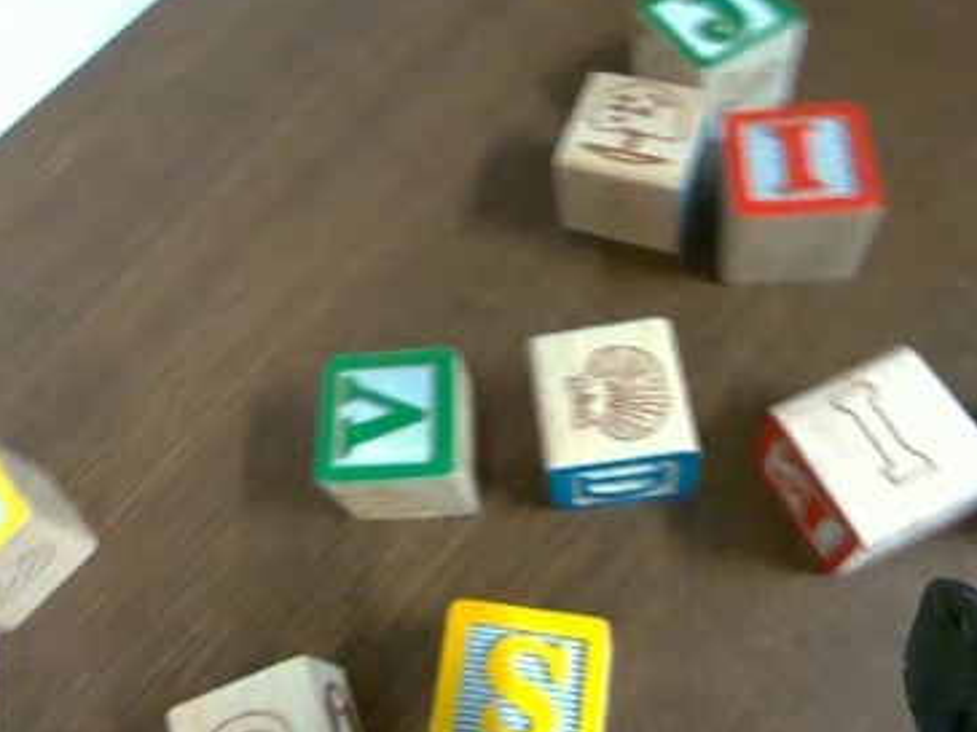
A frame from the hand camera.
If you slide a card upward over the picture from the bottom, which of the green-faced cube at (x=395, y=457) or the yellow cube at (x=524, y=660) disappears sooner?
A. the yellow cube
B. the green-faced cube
A.

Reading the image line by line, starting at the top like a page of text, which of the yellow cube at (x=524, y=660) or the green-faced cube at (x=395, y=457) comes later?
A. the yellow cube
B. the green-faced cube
A.

